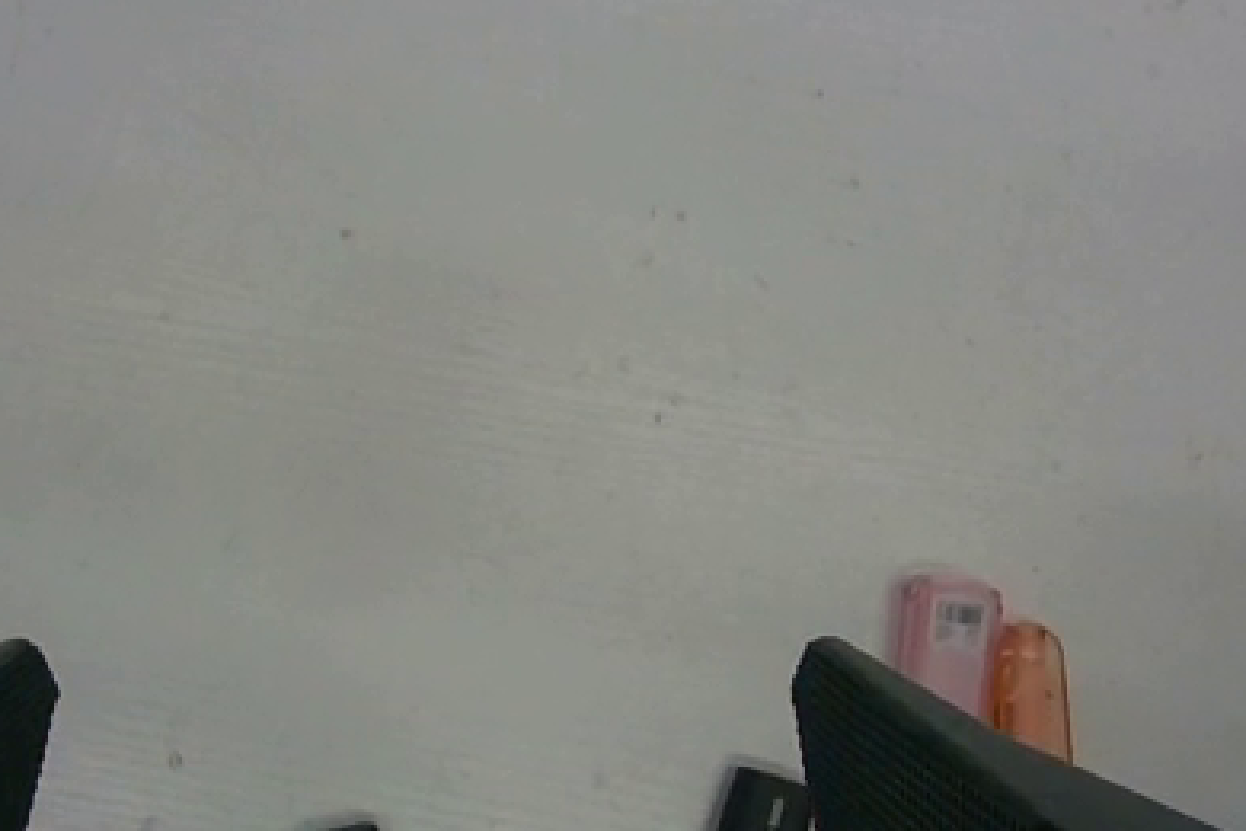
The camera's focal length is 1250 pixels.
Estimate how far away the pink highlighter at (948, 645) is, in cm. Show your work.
Actual size ~ 2.7 cm
Opposite edges: (896, 640), (995, 651)
Apparent size = sqrt((995 - 896)**2 + (651 - 640)**2) = 100 px
Distance from the camera = focal length * actual size / apparent size = 1250 * 2.7 / 100 = 33.8 cm
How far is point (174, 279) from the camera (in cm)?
34.5
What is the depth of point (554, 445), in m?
0.352
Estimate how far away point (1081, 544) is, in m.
0.363
